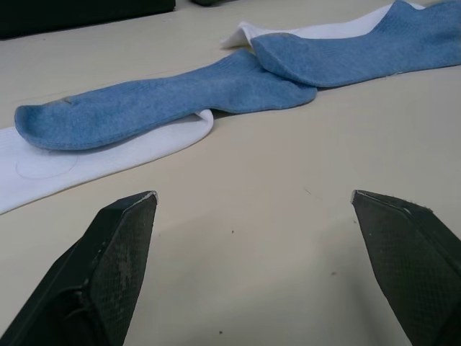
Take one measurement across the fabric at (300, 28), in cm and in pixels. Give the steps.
True size: about 16.7 cm
Opposite edges: (227, 37), (380, 19)
Size in the image = sqrt((380 - 227)^2 + (37 - 19)^2) = 154 px
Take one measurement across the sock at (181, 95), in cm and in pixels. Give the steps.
True size: about 18.3 cm
Opposite edges: (16, 129), (277, 76)
Size in the image = sqrt((277 - 16)^2 + (129 - 76)^2) = 266 px
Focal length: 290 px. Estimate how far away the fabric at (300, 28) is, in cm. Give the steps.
Distance from the camera = focal length * true size / size in the image = 290 * 16.7 / 154 = 31.4 cm
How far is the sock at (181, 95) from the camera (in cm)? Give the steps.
Distance from the camera = focal length * true size / size in the image = 290 * 18.3 / 266 = 20.0 cm
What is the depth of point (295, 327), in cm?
9.7
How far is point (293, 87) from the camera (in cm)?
21.8
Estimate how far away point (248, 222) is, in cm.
13.5
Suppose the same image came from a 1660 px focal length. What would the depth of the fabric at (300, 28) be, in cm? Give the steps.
Distance from the camera = focal length * true size / size in the image = 1660 * 16.7 / 154 = 180.0 cm
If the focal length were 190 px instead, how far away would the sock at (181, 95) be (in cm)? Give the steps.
Distance from the camera = focal length * true size / size in the image = 190 * 18.3 / 266 = 13.1 cm
